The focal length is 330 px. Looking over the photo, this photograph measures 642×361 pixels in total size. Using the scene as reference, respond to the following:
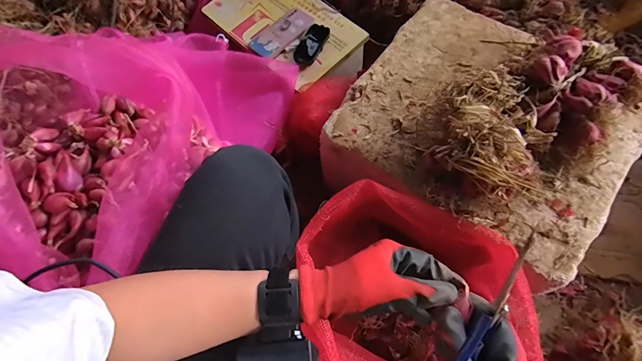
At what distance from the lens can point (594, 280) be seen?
746 millimetres

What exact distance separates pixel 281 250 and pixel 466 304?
0.212 meters

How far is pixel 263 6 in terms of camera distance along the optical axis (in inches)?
34.51

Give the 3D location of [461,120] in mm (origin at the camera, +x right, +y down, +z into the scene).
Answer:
(193, -82, 458)

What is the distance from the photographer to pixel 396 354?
0.567 meters

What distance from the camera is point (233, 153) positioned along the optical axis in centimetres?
39.0

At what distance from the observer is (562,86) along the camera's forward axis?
49.2 centimetres

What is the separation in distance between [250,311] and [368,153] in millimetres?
345

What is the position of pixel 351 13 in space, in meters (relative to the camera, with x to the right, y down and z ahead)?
(0.087, -0.471, 0.939)

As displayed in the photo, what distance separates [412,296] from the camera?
0.293 metres

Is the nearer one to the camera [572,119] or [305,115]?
[572,119]

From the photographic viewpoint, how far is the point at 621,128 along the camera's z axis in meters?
0.541

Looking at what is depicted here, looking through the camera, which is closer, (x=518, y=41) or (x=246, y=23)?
(x=518, y=41)

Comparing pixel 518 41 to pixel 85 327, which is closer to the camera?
pixel 85 327

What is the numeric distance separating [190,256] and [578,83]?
0.573 meters

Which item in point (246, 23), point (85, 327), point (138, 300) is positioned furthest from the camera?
point (246, 23)

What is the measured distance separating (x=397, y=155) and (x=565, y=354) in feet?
1.766

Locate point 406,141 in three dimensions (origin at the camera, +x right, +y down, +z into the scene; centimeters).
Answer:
(14.3, -6.6, 56.2)

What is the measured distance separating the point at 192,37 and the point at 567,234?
2.572ft

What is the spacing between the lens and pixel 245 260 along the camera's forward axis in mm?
353

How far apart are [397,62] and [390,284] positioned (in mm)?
461

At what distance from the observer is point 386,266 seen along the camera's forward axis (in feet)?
1.021

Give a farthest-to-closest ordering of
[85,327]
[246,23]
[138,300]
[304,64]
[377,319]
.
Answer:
[246,23] > [304,64] > [377,319] > [138,300] > [85,327]
